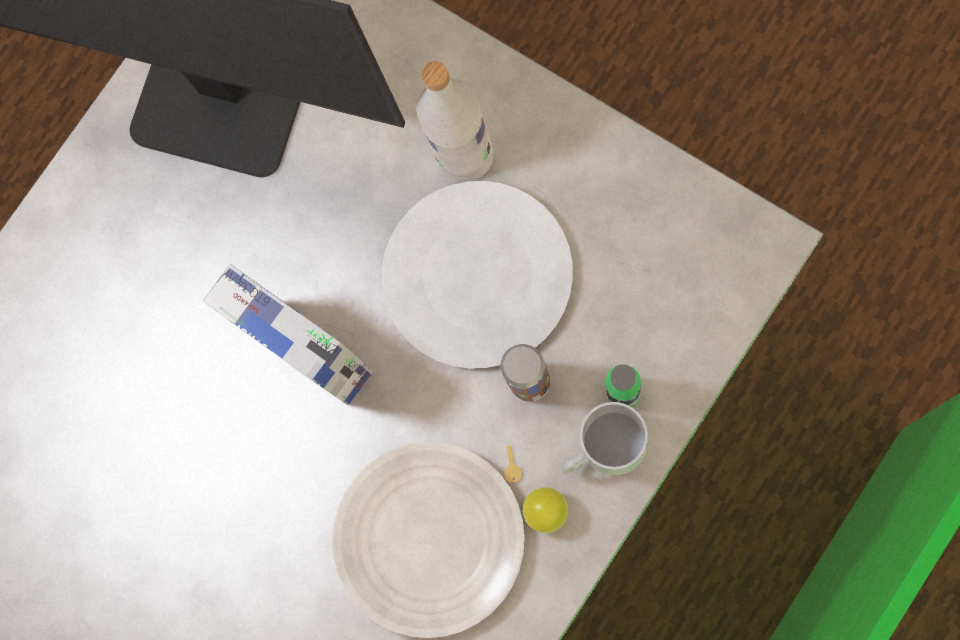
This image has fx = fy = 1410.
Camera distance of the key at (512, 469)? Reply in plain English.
1.81m from the camera.
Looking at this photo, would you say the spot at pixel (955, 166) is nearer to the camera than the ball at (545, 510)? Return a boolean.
False
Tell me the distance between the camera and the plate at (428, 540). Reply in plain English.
1.80m.
